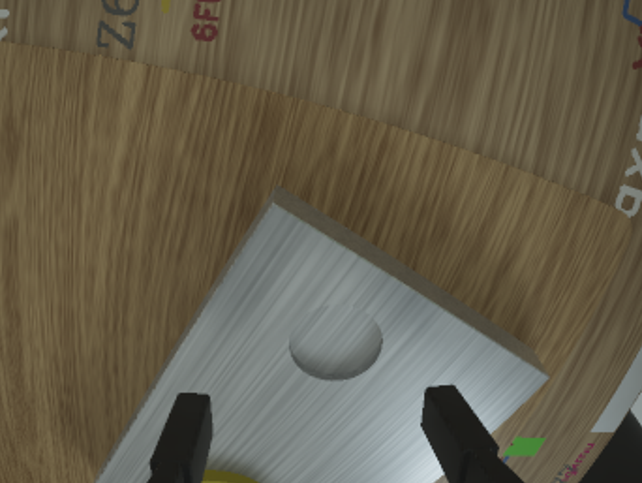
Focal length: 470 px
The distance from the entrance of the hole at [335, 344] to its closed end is 4 millimeters.
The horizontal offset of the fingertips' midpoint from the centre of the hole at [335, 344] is 7 millimeters.
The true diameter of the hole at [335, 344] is 32 millimeters.
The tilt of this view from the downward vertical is 23°.
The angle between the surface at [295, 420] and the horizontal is 0°.
